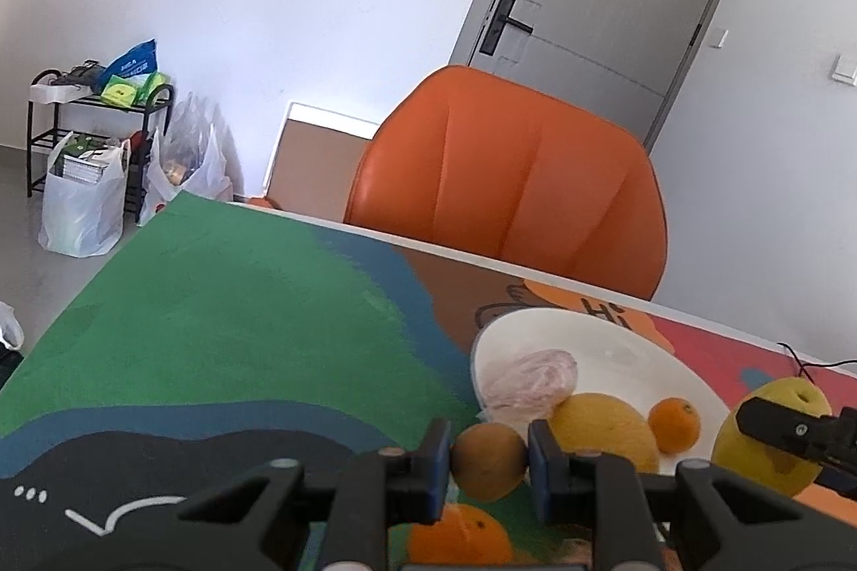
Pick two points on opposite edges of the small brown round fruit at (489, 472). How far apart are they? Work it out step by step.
Physical size ≈ 2.2 cm
Opposite edges: (489, 423), (489, 503)
Size in the image = 503 - 423 = 80 px
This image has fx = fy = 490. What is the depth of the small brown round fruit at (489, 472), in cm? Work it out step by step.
Depth = focal length · physical size / size in the image = 490 · 2.2 / 80 = 13.5 cm
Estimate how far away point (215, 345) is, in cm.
25.5
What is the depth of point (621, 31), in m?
1.611
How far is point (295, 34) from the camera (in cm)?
143.5
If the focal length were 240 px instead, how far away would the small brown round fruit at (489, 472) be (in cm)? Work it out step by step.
Depth = focal length · physical size / size in the image = 240 · 2.2 / 80 = 6.6 cm
